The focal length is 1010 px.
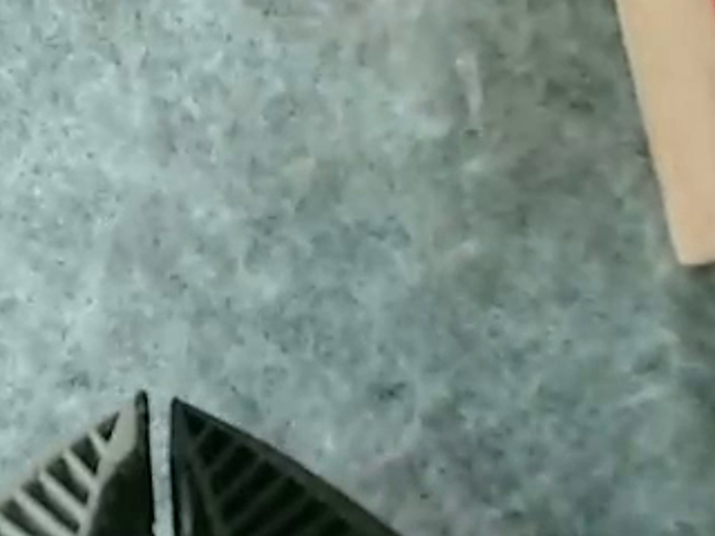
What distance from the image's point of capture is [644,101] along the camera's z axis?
138 millimetres

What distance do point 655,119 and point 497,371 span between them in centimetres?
3.9

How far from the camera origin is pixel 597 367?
0.143 meters

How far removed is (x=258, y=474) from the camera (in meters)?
0.110

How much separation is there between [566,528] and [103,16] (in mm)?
98

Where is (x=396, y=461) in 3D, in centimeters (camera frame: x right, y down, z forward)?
(0.5, 2.7, 14.4)

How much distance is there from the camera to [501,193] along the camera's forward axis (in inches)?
5.69

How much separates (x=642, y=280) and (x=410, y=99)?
4.0 centimetres

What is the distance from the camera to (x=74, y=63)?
148 millimetres

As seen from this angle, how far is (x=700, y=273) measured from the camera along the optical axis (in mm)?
142

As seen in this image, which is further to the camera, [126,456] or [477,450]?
[477,450]

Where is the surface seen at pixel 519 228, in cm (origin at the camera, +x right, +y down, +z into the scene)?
(2.2, -0.5, 14.4)

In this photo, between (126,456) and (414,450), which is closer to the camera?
(126,456)

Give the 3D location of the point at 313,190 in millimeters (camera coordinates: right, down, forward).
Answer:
(-6, -11, 146)

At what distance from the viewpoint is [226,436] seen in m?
0.116

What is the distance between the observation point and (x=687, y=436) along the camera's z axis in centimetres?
14.1

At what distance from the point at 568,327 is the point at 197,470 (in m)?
0.058

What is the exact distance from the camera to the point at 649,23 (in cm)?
13.7

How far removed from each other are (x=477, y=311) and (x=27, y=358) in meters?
0.066
